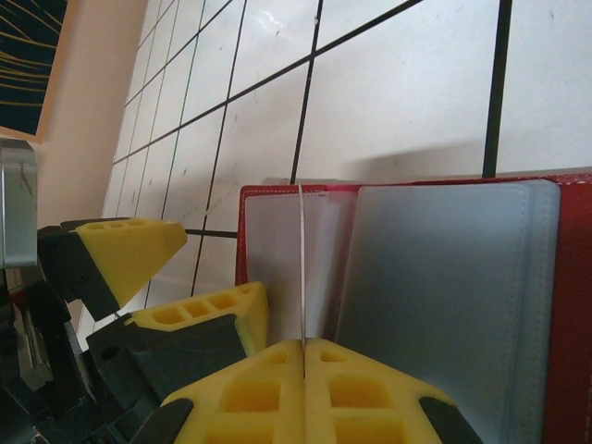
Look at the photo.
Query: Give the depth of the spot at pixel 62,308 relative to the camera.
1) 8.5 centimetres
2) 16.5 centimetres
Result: 2)
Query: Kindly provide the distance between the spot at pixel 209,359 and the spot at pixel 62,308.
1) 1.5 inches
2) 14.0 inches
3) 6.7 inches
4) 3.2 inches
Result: 4)
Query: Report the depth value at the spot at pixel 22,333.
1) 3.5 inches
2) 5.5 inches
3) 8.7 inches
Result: 2)
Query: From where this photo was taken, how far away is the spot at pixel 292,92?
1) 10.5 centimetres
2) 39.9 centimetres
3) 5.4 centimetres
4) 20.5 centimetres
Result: 4)
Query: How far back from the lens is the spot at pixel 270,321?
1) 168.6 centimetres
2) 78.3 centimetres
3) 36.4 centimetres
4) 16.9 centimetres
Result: 4)
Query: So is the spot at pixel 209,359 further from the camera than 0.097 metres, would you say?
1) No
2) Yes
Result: 2)
